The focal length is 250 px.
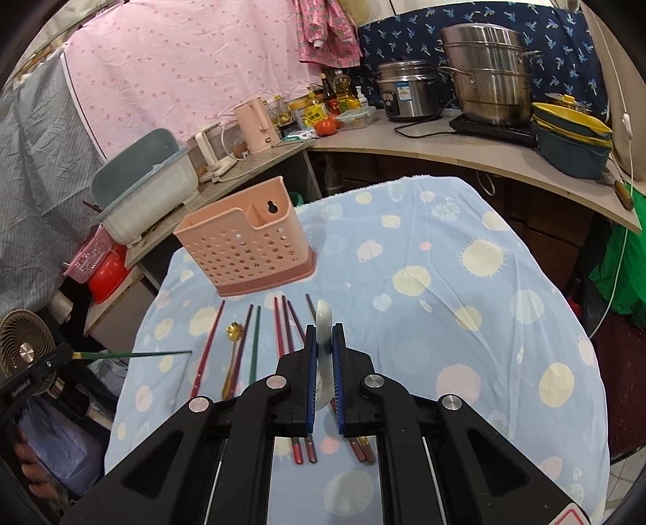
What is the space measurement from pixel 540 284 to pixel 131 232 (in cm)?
104.0

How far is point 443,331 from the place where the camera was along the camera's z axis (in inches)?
9.81

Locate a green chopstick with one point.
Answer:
[131,355]

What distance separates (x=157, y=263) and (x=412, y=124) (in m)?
1.052

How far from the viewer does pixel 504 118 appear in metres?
0.476

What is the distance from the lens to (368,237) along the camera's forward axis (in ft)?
1.348

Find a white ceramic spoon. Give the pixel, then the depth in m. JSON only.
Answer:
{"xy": [323, 319], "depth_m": 0.109}

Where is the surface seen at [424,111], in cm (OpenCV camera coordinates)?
(38.6, -62.1, 76.9)

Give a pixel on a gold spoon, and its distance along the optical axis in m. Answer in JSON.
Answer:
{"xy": [234, 348], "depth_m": 0.331}

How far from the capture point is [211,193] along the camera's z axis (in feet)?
2.495

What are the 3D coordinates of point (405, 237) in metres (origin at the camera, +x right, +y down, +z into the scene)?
(0.128, -0.055, 0.381)

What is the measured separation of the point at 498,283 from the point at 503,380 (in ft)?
0.416

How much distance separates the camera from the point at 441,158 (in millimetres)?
527

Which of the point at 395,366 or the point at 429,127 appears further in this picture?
the point at 429,127

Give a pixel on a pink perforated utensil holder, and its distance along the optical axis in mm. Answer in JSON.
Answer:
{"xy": [249, 249], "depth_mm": 352}

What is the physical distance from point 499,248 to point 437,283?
11.1 centimetres

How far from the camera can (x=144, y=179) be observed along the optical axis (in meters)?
0.614

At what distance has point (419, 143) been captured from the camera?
0.625 metres

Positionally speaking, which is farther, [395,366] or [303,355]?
[395,366]

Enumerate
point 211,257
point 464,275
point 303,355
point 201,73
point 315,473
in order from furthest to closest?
point 201,73, point 211,257, point 464,275, point 315,473, point 303,355

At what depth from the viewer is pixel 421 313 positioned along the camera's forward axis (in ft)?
0.903
